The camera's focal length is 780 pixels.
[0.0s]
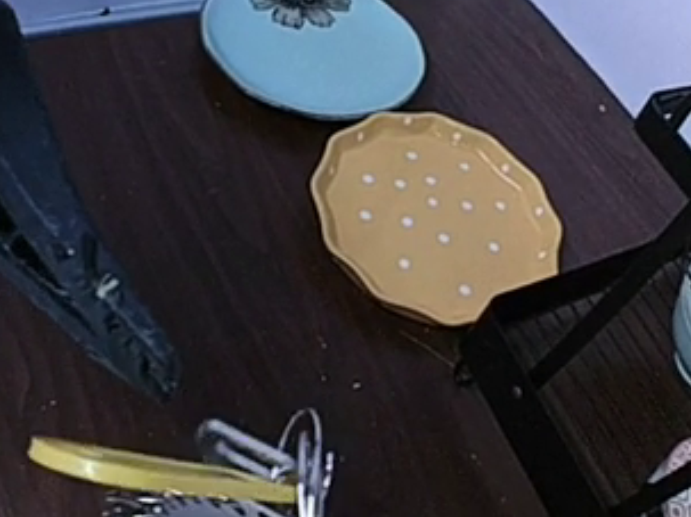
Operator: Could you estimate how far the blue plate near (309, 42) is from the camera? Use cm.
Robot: 66.0 cm.
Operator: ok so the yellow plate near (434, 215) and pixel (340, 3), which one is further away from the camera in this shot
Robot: Pixel (340, 3).
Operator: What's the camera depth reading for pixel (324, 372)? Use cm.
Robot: 49.0 cm.
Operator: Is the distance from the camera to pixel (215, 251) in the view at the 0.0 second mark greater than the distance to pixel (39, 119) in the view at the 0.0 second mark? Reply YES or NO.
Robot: YES.
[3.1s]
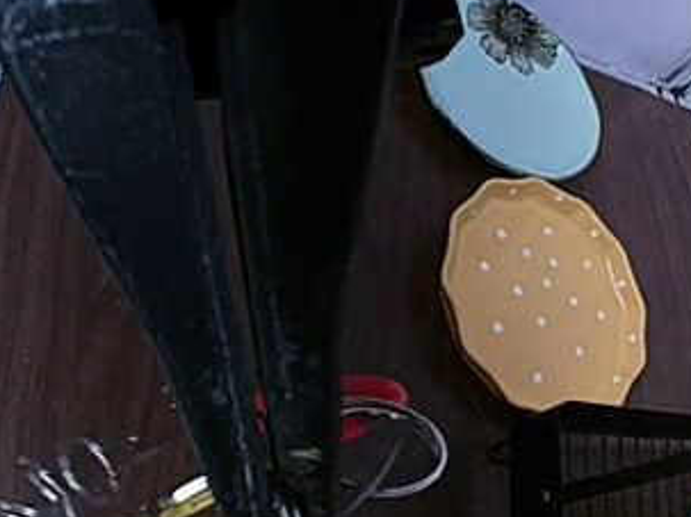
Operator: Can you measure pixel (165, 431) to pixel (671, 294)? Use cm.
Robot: 46.3 cm.
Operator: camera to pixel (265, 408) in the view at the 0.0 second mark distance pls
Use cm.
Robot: 46.5 cm.
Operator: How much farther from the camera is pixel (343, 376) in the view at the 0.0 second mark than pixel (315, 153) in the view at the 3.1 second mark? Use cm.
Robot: 40.8 cm.
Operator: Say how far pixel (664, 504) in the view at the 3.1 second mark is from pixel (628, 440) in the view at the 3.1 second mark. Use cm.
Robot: 6.9 cm.
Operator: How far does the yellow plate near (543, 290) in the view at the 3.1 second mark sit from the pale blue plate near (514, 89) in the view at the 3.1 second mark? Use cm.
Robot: 19.1 cm.
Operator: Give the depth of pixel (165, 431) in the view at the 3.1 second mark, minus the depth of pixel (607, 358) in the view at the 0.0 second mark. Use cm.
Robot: -13.0 cm.
